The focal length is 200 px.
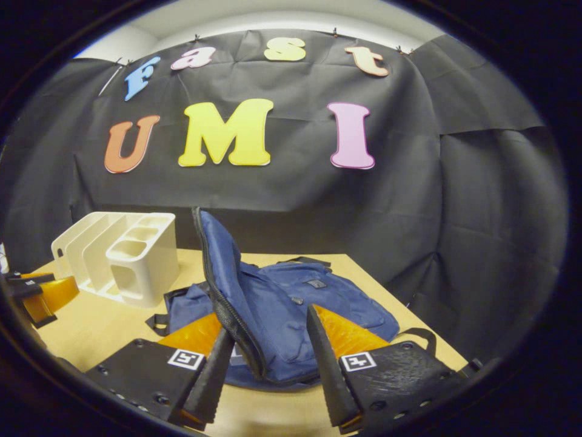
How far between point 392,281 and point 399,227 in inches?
10.65

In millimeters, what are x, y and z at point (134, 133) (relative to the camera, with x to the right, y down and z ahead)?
(-662, -455, 594)

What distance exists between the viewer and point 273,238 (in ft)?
2.359

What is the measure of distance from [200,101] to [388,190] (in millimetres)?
830

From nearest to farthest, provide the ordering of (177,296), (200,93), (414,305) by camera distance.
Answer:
(177,296) → (200,93) → (414,305)

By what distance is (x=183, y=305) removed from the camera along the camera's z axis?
1.000 feet

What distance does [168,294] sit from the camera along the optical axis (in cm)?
33.1

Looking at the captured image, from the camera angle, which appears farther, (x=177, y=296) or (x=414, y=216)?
(x=414, y=216)

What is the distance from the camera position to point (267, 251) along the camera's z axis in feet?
2.414

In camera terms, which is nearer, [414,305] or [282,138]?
[282,138]

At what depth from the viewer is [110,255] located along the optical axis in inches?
10.53

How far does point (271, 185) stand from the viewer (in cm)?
66.8

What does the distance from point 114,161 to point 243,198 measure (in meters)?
0.665

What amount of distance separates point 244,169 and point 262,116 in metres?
0.236

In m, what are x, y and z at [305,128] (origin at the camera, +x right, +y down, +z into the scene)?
(0.057, -0.365, 0.646)

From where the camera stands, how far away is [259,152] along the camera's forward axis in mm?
651

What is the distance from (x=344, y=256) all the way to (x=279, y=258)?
258 mm

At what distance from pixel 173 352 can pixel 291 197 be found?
64.1 cm

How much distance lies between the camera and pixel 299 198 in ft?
2.224

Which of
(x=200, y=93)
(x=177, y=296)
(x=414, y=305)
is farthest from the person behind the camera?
(x=414, y=305)

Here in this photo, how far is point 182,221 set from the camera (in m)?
0.672

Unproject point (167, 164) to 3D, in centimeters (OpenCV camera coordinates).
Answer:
(-46.9, -25.0, 63.9)

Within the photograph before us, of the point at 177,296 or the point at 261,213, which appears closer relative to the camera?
the point at 177,296
